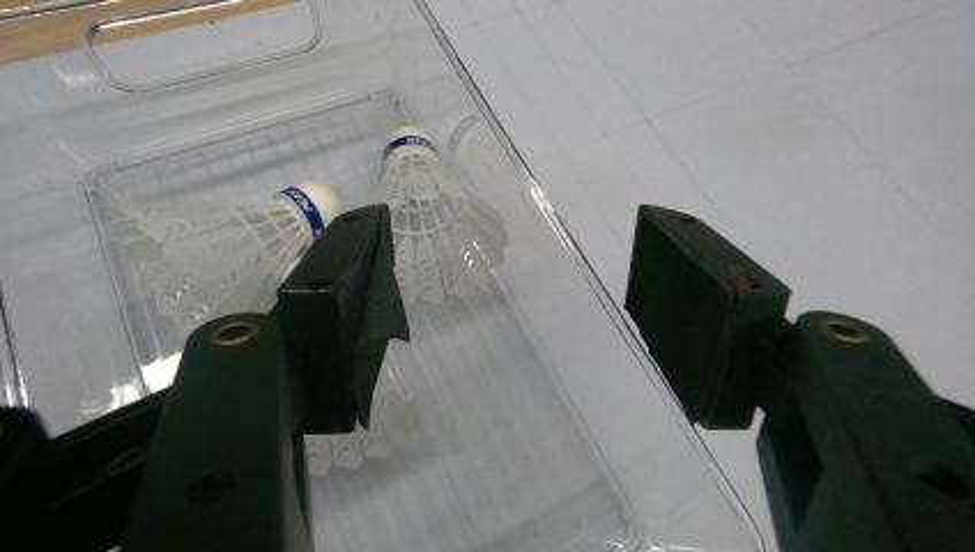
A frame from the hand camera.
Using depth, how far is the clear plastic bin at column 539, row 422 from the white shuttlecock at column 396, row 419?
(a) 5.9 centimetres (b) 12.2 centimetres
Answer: a
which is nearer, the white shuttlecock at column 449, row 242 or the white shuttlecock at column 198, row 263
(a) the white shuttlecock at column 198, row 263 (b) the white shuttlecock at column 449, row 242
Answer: a
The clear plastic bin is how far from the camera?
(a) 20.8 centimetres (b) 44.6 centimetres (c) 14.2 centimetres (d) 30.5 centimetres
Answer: a
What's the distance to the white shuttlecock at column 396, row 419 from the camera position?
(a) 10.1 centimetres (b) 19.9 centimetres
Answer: b
